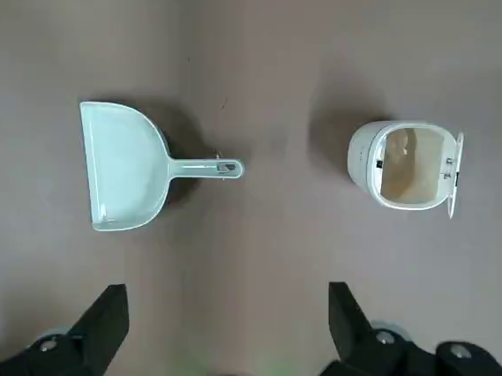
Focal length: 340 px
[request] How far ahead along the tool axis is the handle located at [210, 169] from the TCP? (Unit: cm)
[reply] Along where the gripper points, the separation between its tips and the handle located at [210, 169] is 41.6 centimetres.
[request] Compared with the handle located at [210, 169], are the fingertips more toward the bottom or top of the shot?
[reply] The fingertips are nearer the bottom of the shot than the handle located at [210, 169].
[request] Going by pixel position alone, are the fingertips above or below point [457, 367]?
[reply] In the image, the fingertips are above point [457, 367].
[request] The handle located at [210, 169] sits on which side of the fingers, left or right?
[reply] The lateral correction needed for the handle located at [210, 169] is to the left.
